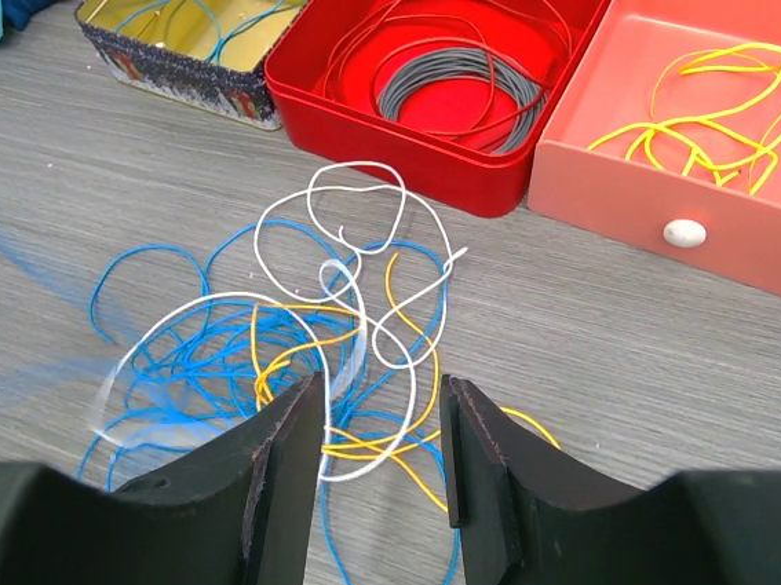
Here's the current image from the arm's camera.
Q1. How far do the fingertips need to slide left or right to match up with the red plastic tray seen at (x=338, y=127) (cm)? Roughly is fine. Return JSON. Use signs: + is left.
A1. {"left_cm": 3}

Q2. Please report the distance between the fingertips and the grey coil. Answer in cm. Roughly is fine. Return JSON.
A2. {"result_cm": 33}

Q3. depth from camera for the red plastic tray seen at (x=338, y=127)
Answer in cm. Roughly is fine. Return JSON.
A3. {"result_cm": 35}

